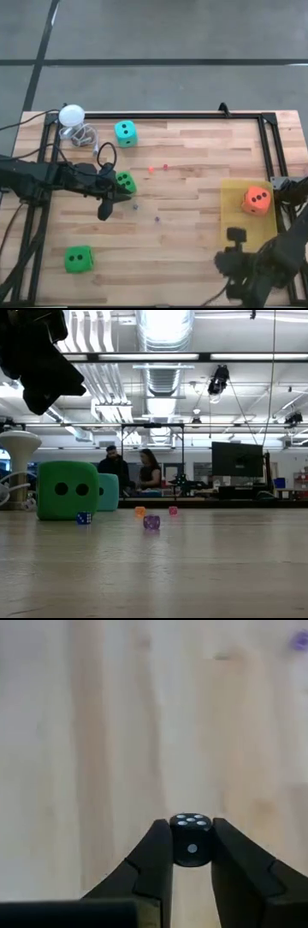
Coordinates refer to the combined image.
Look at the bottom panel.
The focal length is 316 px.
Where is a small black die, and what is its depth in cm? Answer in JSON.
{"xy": [190, 841], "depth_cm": 10.0}
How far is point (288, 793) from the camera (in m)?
0.270
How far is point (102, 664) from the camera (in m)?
0.276
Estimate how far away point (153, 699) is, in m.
0.274
